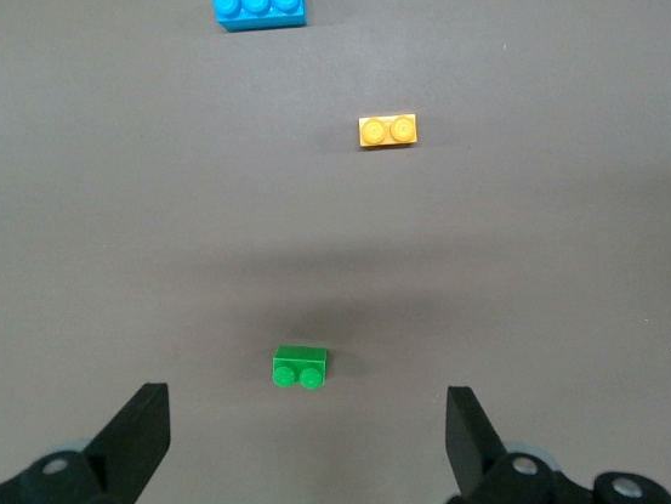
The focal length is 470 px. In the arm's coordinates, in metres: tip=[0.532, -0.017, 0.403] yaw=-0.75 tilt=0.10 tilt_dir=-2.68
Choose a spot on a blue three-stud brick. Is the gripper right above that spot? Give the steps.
Blue three-stud brick: at (256, 6)
Where the gripper would land: (343, 207)
Error right in the image ≈ -0.085 m
Error up in the image ≈ 0.222 m
Image right, in the arm's axes = (cos(yaw), sin(yaw)) = (cos(-0.75), sin(-0.75)) = (0.732, -0.682)
Image up, in the arm's axes = (-sin(yaw), cos(yaw)) = (0.682, 0.732)
Move = error right × image right + error up × image up = -0.085 × (0.732, -0.682) + 0.222 × (0.682, 0.732) = (0.089, 0.220) m
New position = tip + move = (0.532, -0.017) + (0.089, 0.220) = (0.621, 0.203) m
Length of the move = √(0.089² + 0.220²) = 0.237 m
Lined up (within 0.02 m)? 0.237 ≥ 0.02, so no
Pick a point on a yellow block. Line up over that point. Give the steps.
Yellow block: at (380, 130)
Where the gripper would land: (343, 207)
Error right in the image ≈ 0.044 m
Error up in the image ≈ 0.090 m
Image right, in the arm's axes = (cos(yaw), sin(yaw)) = (cos(-0.75), sin(-0.75)) = (0.732, -0.682)
Image up, in the arm's axes = (-sin(yaw), cos(yaw)) = (0.682, 0.732)
Move = error right × image right + error up × image up = 0.044 × (0.732, -0.682) + 0.090 × (0.682, 0.732) = (0.094, 0.036) m
New position = tip + move = (0.532, -0.017) + (0.094, 0.036) = (0.626, 0.019) m
Length of the move = √(0.094² + 0.036²) = 0.101 m
Lined up before moving (within 0.02 m)? 0.101 ≥ 0.02, so no
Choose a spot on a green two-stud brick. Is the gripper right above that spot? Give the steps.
Green two-stud brick: at (296, 363)
Where the gripper would land: (343, 207)
Error right in the image ≈ -0.059 m
Error up in the image ≈ -0.186 m
Image right, in the arm's axes = (cos(yaw), sin(yaw)) = (cos(-0.75), sin(-0.75)) = (0.732, -0.682)
Image up, in the arm's axes = (-sin(yaw), cos(yaw)) = (0.682, 0.732)
Move = error right × image right + error up × image up = -0.059 × (0.732, -0.682) + (-0.186) × (0.682, 0.732) = (-0.170, -0.096) m
New position = tip + move = (0.532, -0.017) + (-0.170, -0.096) = (0.362, -0.113) m
Length of the move = √((-0.170)² + (-0.096)²) = 0.195 m
Lined up (within 0.02 m)? 0.195 ≥ 0.02, so no
